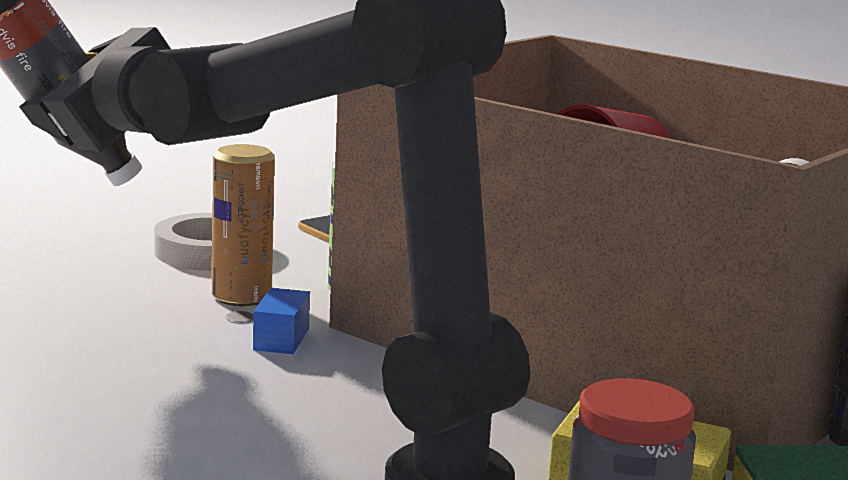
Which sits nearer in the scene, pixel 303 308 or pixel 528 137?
pixel 528 137

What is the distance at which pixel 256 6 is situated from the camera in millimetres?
2903

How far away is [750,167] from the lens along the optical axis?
945 millimetres

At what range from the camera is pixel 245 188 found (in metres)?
1.226

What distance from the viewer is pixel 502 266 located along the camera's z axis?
1092mm

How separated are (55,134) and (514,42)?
434 mm

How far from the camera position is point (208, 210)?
1533 mm

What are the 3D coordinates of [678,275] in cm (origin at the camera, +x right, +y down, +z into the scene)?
(17.5, 2.4, 99.7)

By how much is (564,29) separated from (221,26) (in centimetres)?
66.8

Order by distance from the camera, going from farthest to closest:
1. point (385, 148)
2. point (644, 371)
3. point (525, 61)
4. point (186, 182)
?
point (186, 182) → point (525, 61) → point (385, 148) → point (644, 371)

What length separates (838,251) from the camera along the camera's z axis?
100.1 centimetres

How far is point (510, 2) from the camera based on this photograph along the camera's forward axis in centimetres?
314.8

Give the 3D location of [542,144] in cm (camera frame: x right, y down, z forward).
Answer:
(8.5, -6.9, 104.7)

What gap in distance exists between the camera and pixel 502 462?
917 millimetres

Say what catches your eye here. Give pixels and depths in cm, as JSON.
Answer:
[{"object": "jar", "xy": [632, 432], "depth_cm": 82.1}, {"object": "block", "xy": [281, 320], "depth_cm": 115.5}]

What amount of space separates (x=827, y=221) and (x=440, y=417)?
0.308 m

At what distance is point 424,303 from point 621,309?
0.709 feet

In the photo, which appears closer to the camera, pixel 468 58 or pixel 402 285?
pixel 468 58
